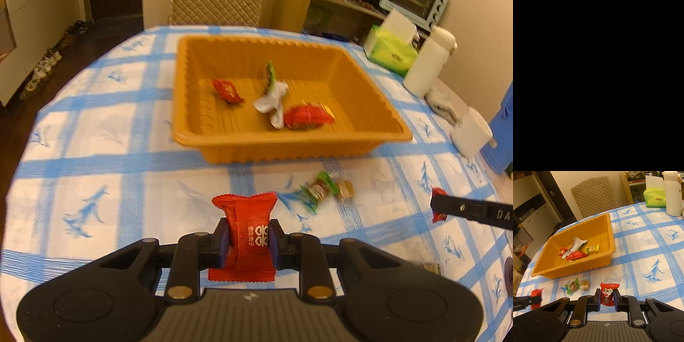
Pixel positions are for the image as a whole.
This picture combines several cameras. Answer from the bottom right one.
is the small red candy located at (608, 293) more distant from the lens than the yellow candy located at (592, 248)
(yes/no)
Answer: no
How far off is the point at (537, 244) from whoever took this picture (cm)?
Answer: 217.8 centimetres
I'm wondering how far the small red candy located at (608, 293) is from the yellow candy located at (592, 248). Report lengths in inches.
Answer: 9.1 inches
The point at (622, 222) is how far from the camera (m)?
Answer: 0.414 metres
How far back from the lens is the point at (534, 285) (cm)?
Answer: 36.6 centimetres
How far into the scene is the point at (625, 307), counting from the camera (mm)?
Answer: 86 millimetres
